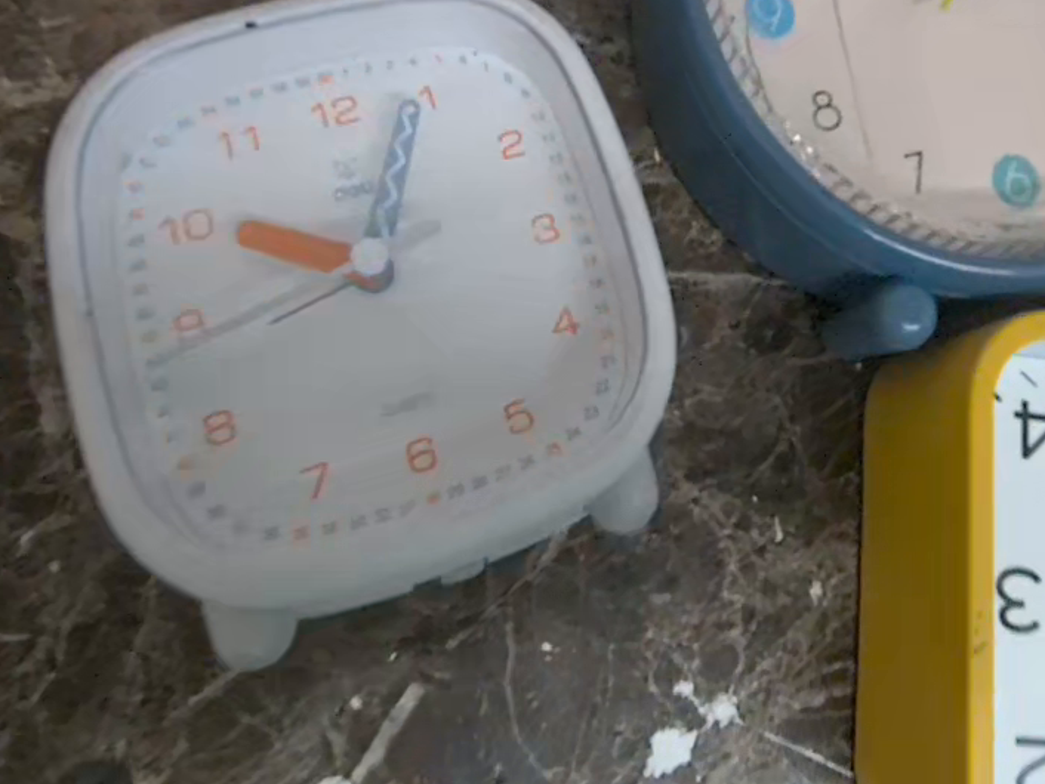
Q1. Is the white clock near (361, 296)'s width bigger than 0.2 m? Return a boolean.
A1. False

Q2. Compute the depth of the white clock near (361, 296) in camera coordinates. Answer in m. Tell me briefly.
A2. Roughly 0.162 m.

